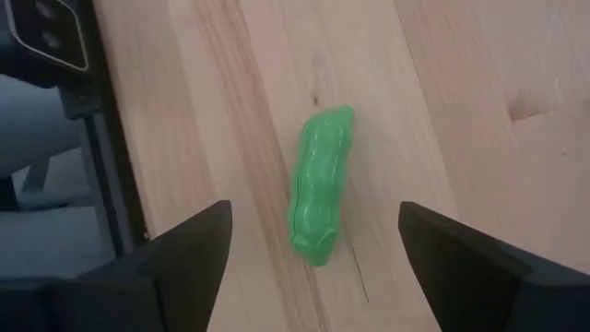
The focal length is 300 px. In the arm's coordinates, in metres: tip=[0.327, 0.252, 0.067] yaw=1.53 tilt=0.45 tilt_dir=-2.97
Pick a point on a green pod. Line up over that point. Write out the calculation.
Green pod: at (318, 174)
Where the gripper would land: (323, 205)
Offset right in the picture ≈ -0.003 m
Offset up in the picture ≈ 0.016 m
Picture right, in the arm's axes = (cos(yaw), sin(yaw)) = (cos(1.53), sin(1.53)) = (0.041, 0.999)
Picture up, in the arm's axes = (-sin(yaw), cos(yaw)) = (-0.999, 0.041)
Move = offset right × picture right + offset up × picture up = -0.003 × (0.041, 0.999) + 0.016 × (-0.999, 0.041) = (-0.016, -0.002) m
New position = tip + move = (0.327, 0.252) + (-0.016, -0.002) = (0.311, 0.250) m
Length of the move = √((-0.016)² + (-0.002)²) = 0.016 m
Already lined up (within 0.02 m)? 0.016 < 0.02, so yes
